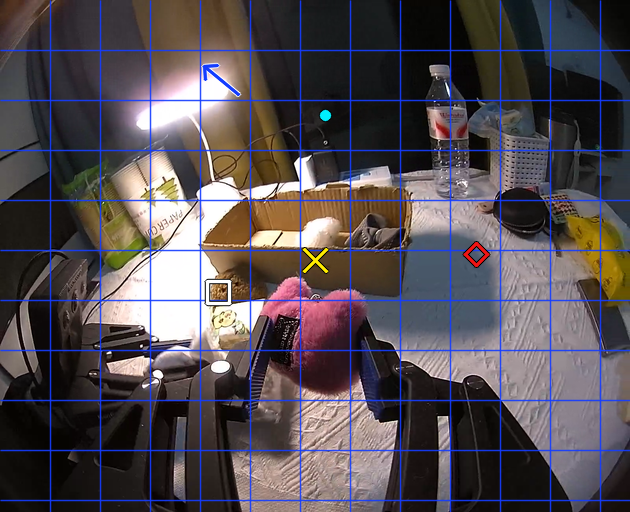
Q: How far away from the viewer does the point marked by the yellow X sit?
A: Maybe 0.238 m.
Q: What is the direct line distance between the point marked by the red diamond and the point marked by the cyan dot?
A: Somewhere around 0.717 m.
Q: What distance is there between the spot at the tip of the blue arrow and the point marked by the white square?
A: I'd say 0.581 m.
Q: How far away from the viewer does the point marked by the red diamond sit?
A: Its depth is about 0.249 m.
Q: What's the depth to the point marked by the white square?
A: 0.273 m or so.
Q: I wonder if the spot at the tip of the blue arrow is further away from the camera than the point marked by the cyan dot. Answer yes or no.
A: No
